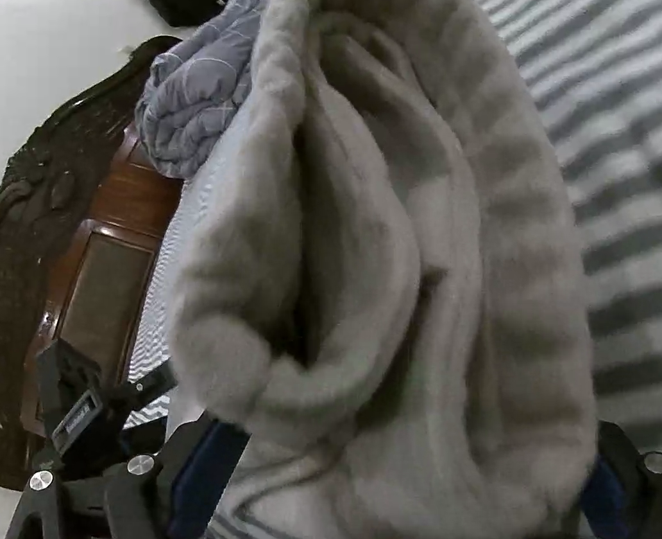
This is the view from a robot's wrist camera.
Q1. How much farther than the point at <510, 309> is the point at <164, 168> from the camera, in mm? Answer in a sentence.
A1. The camera's distance to the point at <164, 168> is greater than its distance to the point at <510, 309> by 1260mm.

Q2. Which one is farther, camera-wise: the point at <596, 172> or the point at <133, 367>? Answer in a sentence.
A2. Between the point at <596, 172> and the point at <133, 367>, the object deeper in the scene is the point at <133, 367>.

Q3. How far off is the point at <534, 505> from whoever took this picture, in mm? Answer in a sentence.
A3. From the viewpoint of this photo, the point at <534, 505> is 60mm away.

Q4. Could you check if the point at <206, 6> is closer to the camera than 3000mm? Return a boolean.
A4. true

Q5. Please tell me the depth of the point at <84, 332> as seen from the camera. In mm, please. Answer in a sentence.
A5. In this image, the depth of the point at <84, 332> is roughly 1154mm.

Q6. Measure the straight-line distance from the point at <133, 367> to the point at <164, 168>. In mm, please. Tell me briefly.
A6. Straight-line distance, the point at <133, 367> to the point at <164, 168>: 719mm.

